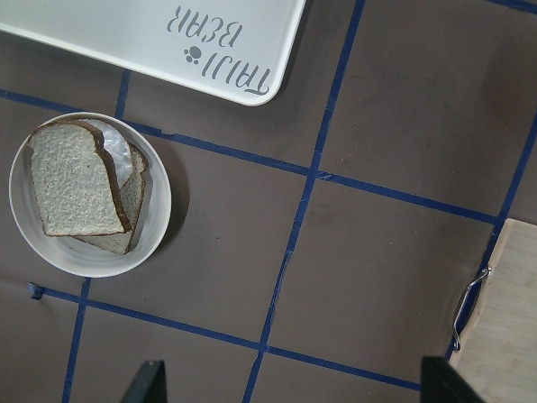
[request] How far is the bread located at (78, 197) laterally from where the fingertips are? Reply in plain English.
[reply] Maybe 8.9 inches left.
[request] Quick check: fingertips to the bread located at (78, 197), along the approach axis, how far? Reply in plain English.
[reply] I'd say 13.3 inches.
